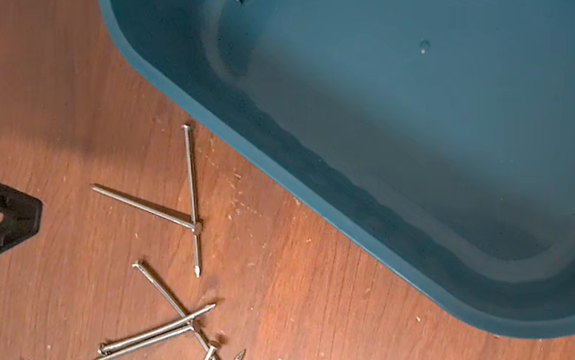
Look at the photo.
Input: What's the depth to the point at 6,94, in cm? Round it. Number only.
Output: 33
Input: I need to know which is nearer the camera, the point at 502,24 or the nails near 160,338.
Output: point at 502,24
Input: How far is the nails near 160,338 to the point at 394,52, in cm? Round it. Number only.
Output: 18
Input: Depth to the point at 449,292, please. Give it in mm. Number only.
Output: 156
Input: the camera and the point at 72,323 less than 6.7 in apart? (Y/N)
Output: N
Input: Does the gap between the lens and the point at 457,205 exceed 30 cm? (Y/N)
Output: N
